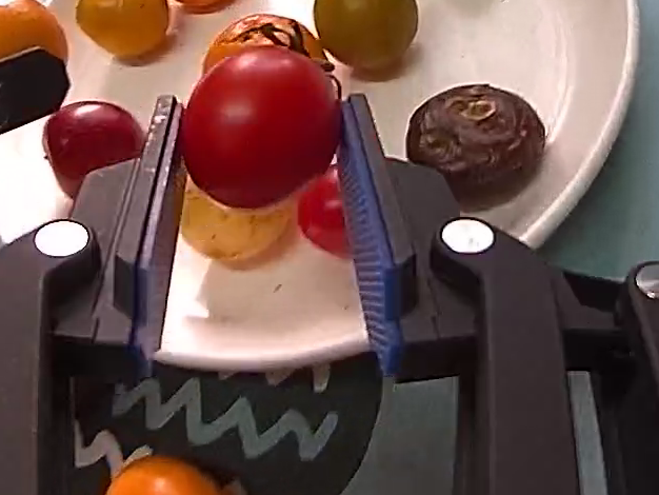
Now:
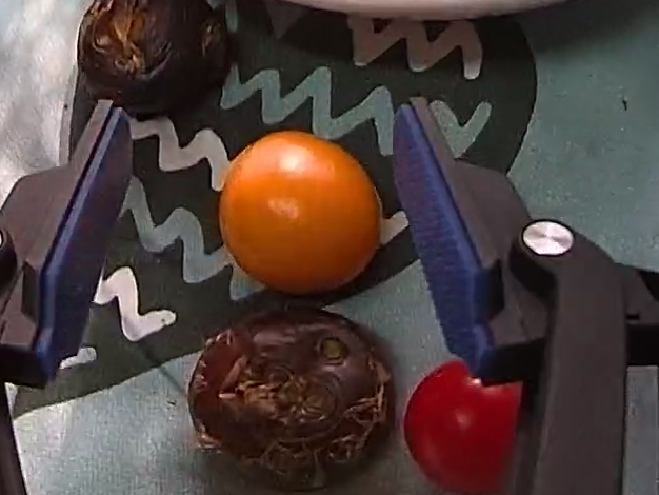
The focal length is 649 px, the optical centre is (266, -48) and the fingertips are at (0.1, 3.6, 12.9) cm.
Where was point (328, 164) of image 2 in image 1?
[184, 491]
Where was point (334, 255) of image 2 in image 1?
out of view
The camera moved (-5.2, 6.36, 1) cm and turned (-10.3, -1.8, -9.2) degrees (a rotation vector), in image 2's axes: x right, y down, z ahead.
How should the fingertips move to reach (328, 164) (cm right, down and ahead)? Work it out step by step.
In image 1: (184, 491)
Lens distortion: too large to triangulate
Estimated depth: about 13.3 cm
Right of the camera: about 1.3 cm
Down from the camera: about 4.5 cm
From the fingertips = (right, down, depth) - fingertips = (1.3, 4.5, 13.3) - (0.1, 3.6, 12.9) = (1.2, 0.9, 0.4) cm
Between the fingers? yes
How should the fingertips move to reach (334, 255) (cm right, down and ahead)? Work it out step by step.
In image 1: out of view, so can't triangulate
Estimated depth: about 12.5 cm
Right of the camera: about 1.4 cm
Down from the camera: about 6.3 cm
From the fingertips = (right, down, depth) - fingertips = (1.4, 6.3, 12.5) - (0.1, 3.6, 12.9) = (1.3, 2.7, -0.4) cm
Between the fingers? no
